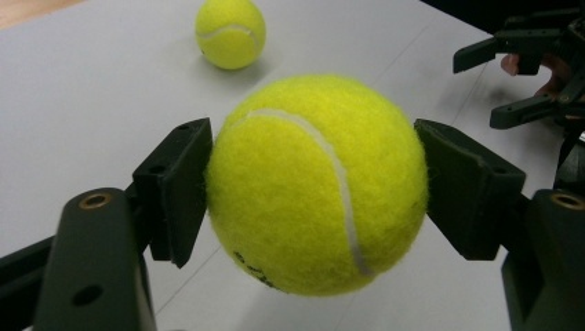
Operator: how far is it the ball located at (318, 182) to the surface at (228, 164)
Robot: 2.7cm
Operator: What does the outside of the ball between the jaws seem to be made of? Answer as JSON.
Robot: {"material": "felt"}
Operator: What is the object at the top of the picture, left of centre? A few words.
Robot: A tennis ball
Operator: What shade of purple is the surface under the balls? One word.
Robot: Grey
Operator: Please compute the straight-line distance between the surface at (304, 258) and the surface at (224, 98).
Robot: 22.6cm
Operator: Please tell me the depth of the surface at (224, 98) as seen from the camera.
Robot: 27.8cm
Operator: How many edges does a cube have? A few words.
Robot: Twelve edges
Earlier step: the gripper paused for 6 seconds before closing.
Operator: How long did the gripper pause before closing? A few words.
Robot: 6 seconds
